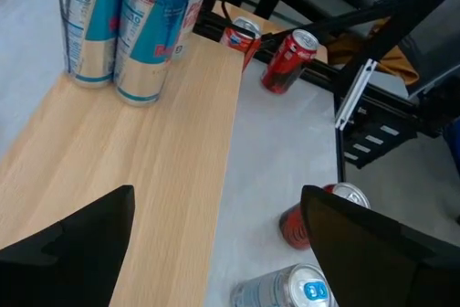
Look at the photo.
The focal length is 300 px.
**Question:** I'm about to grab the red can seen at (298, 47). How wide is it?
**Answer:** 5.8 cm

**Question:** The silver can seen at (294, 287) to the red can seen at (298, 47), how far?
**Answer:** 40.8 cm

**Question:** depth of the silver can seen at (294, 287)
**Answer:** 27.5 cm

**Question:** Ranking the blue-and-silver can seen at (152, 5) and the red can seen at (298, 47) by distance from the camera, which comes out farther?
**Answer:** The red can

